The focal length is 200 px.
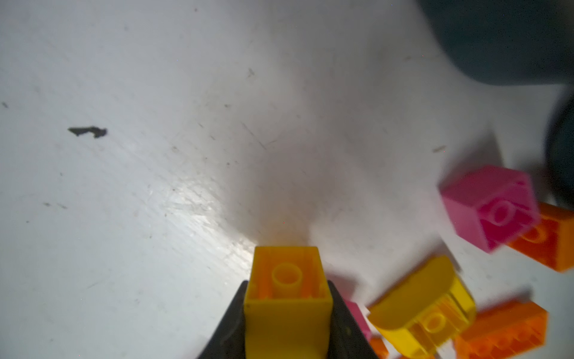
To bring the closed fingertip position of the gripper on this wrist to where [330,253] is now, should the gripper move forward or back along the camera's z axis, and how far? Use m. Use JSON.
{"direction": "forward", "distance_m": 0.031}

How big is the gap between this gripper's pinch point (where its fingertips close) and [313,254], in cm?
2.1

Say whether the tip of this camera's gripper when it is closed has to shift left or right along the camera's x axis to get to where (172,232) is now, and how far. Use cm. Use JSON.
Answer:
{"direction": "left", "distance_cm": 6.1}

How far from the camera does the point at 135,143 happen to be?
0.10 metres

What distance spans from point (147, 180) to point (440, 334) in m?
0.19

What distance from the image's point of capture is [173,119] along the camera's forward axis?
9.6 cm

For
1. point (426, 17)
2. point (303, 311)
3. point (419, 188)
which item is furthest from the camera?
point (419, 188)

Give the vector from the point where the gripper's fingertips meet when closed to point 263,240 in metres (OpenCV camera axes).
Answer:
(-0.012, -0.015, 0.023)

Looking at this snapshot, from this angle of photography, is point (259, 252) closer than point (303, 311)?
No

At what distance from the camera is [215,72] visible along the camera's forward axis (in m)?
0.09

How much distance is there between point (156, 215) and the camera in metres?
0.11

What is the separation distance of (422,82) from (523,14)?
0.143 feet

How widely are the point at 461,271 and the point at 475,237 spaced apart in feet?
0.15

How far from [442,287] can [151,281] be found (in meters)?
0.17

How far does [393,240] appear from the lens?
0.419 ft

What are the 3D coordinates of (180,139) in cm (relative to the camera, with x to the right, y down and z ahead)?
(-5.1, -1.6, 9.9)

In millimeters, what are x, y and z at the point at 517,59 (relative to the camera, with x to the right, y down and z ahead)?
(85, -40, 74)

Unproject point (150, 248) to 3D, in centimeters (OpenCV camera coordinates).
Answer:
(-7.4, 3.8, 11.1)

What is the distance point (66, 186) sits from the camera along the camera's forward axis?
98 mm

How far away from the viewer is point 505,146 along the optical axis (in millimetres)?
121

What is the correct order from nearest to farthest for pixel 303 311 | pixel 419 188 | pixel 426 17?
pixel 303 311, pixel 426 17, pixel 419 188

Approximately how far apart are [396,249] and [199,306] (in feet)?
0.42

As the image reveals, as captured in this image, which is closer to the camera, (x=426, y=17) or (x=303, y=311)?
(x=303, y=311)

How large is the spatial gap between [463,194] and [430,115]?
0.146 ft

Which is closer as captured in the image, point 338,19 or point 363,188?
point 338,19

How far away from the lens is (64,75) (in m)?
0.09

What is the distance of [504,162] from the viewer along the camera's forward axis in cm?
12.4
